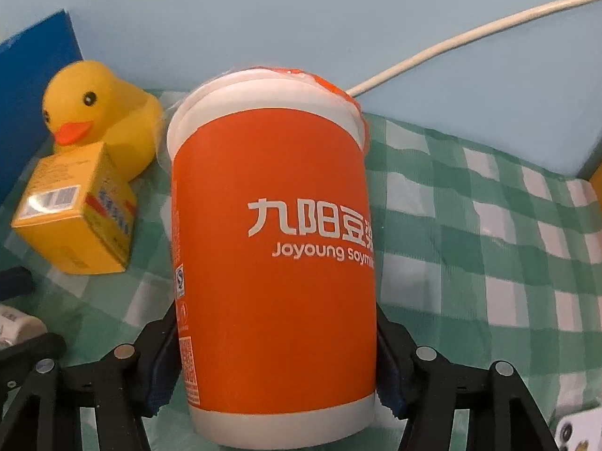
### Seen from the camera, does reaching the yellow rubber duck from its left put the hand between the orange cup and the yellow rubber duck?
no

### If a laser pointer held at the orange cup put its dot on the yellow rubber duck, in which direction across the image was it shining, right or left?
left

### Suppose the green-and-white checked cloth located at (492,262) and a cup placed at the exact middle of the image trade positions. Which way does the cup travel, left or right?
right

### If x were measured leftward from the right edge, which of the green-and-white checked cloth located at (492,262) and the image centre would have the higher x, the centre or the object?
the centre

